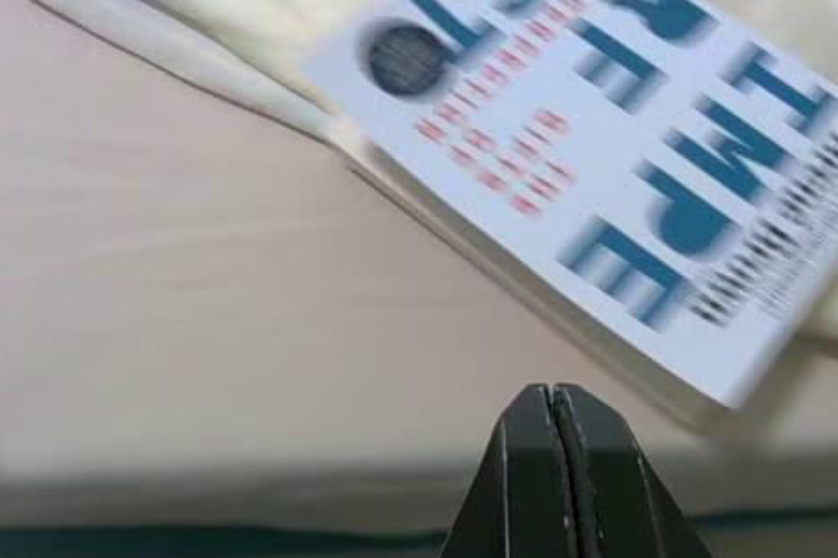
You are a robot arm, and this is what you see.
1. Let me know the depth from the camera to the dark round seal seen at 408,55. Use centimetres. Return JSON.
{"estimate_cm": 32.8}
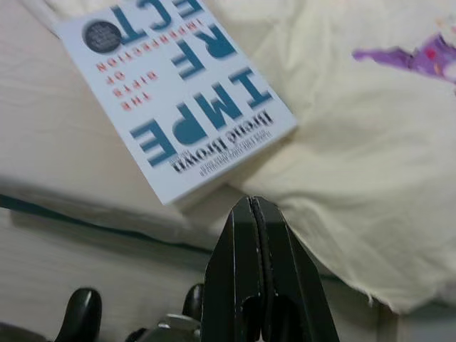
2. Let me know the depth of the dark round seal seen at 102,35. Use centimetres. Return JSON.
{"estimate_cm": 27.5}
